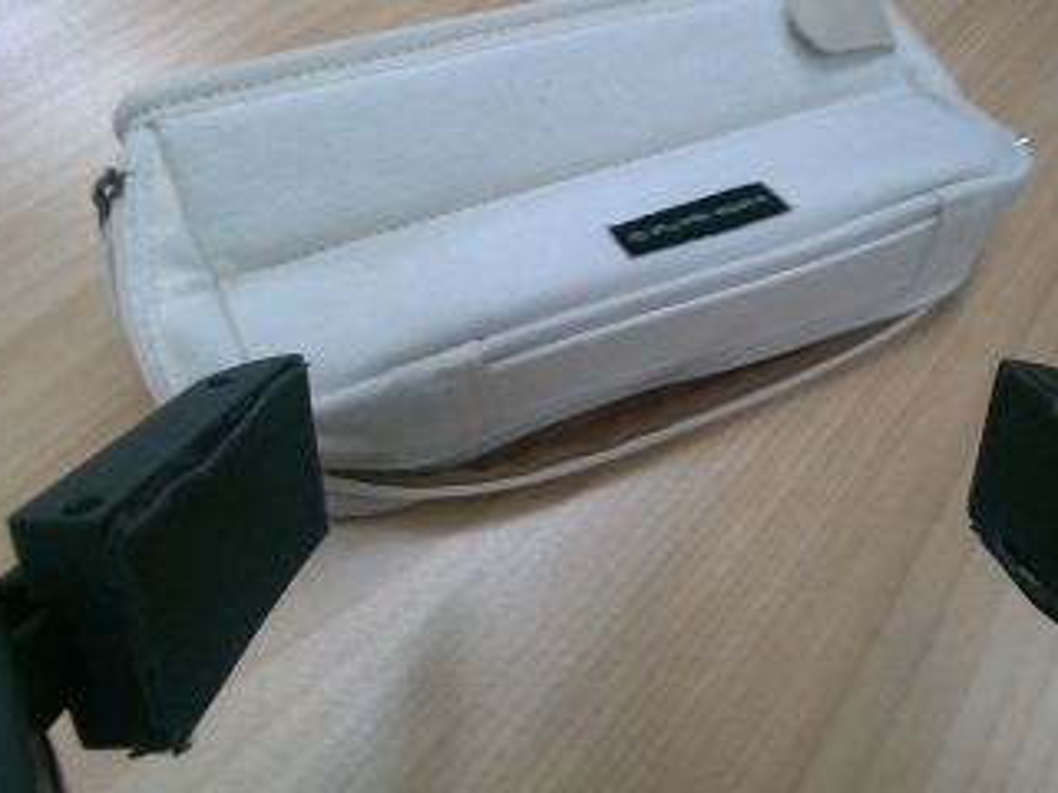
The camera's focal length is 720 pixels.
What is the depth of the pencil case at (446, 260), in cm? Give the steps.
Physical span ≈ 20.7 cm
Endpoints: (126, 327), (1026, 141)
Apparent span = √((1026 - 126)² + (327 - 141)²) = 919 px
Distance = focal length · physical span / apparent span = 720 · 20.7 / 919 = 16.2 cm
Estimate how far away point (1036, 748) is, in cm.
15.5
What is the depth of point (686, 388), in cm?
18.4
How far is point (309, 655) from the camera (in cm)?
15.0
